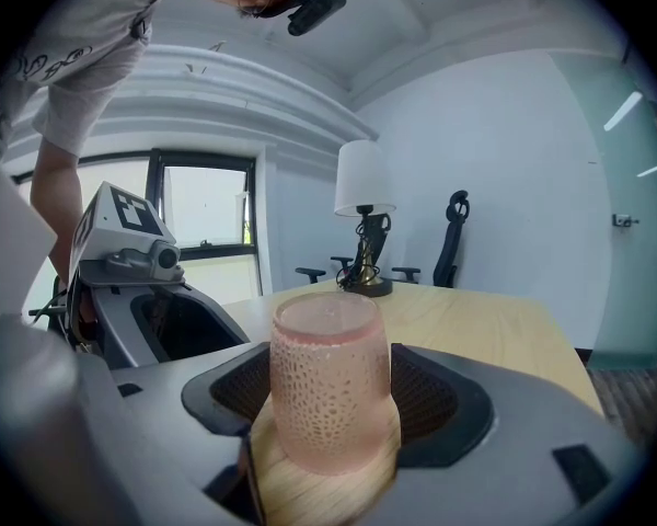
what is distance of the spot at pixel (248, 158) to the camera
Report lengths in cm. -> Approx. 135.6 cm
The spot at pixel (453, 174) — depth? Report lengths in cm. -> Approx. 102.5 cm
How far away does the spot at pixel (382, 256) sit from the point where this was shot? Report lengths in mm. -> Approx. 1612 mm
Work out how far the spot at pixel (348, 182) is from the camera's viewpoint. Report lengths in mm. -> Approx. 363 mm
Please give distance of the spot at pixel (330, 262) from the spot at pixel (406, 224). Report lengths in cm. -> Approx. 86.7 cm
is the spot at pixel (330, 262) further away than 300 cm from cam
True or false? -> False
